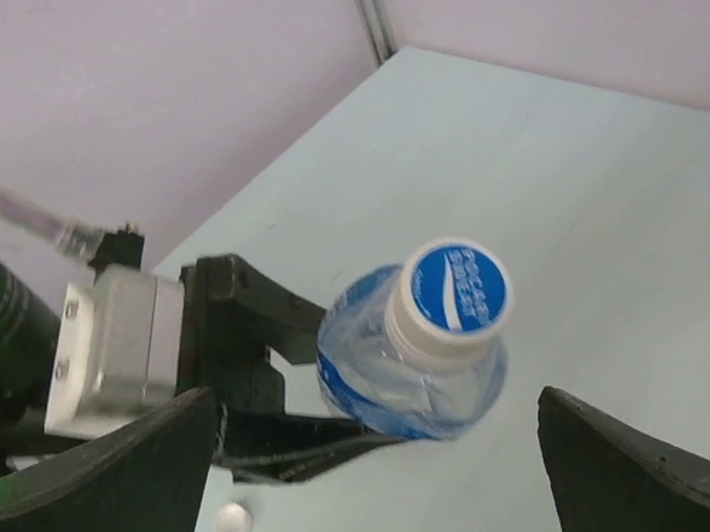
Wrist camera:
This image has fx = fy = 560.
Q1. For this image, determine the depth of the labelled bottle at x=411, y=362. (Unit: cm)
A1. I'd say 16 centimetres.

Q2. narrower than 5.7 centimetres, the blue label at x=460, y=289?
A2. yes

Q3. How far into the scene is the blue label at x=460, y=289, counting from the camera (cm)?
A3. Looks like 14 centimetres.

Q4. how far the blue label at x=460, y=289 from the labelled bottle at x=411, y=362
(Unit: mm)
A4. Estimated: 31 millimetres.

